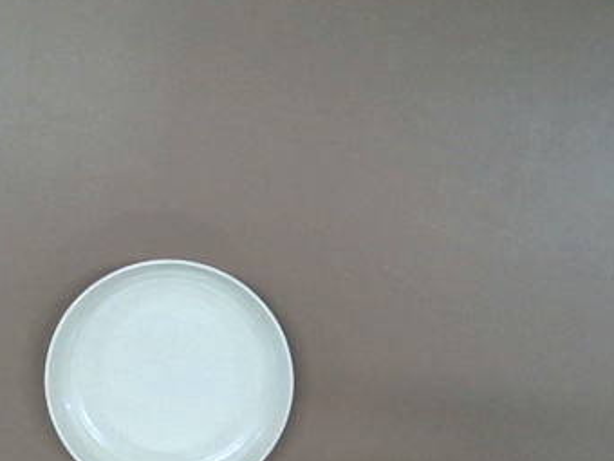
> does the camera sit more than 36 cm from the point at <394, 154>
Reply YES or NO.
YES.
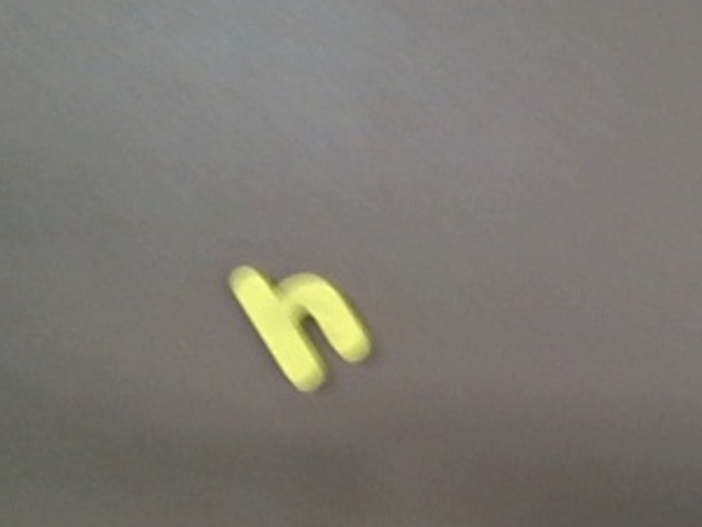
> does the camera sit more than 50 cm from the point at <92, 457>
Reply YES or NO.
NO.
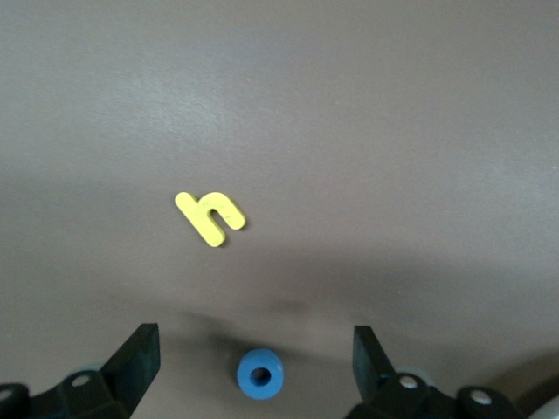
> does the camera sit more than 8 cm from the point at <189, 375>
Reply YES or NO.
YES.
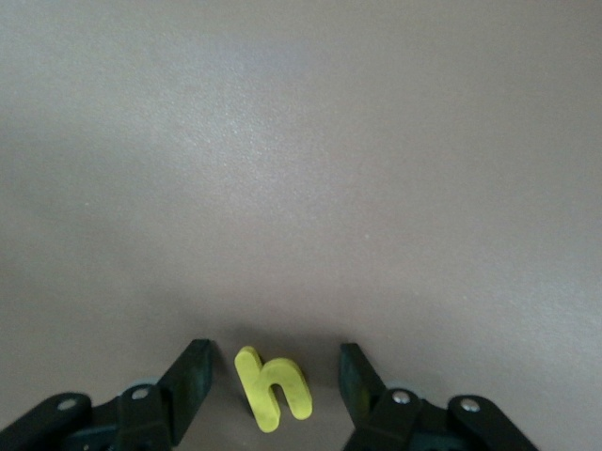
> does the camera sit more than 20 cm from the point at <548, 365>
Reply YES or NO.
NO.
